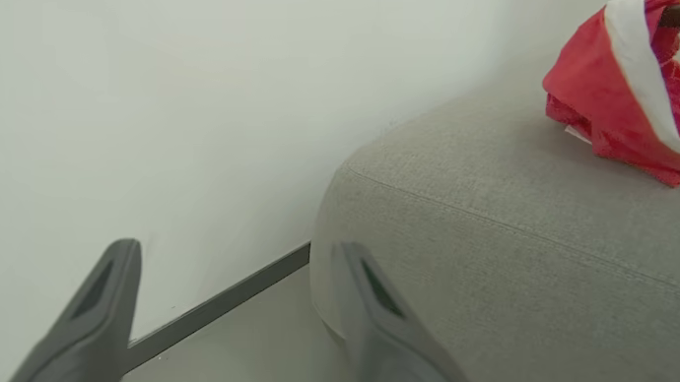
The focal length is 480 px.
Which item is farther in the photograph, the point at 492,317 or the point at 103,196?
the point at 103,196

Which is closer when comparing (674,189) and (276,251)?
(674,189)

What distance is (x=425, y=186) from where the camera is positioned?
533 millimetres

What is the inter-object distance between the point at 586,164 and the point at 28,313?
678 mm

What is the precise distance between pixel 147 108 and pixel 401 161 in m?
0.345

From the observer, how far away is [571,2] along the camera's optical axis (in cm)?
148.9

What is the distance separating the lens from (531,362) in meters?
0.464

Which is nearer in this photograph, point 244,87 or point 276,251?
point 244,87

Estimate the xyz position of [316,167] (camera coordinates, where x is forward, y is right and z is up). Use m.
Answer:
(0.924, -0.046, 0.044)

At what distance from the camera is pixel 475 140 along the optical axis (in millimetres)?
577

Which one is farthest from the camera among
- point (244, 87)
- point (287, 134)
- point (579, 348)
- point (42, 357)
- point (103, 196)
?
point (287, 134)

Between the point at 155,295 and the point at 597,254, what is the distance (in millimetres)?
593

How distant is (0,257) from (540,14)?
4.504 feet

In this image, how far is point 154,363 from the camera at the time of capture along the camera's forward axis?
0.738 metres

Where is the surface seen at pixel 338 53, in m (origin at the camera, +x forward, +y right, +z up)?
(0.873, -0.006, 0.241)

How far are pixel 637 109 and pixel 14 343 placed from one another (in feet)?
2.413

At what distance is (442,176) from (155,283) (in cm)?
46.5

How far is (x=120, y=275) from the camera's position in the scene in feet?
0.275

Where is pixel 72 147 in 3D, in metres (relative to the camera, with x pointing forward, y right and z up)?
(0.564, -0.339, 0.058)

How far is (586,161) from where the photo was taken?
509mm

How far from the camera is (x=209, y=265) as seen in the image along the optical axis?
2.606 feet

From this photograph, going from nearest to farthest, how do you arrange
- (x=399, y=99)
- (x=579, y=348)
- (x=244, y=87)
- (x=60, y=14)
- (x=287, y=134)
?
(x=579, y=348)
(x=60, y=14)
(x=244, y=87)
(x=287, y=134)
(x=399, y=99)

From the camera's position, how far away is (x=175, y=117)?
26.25 inches
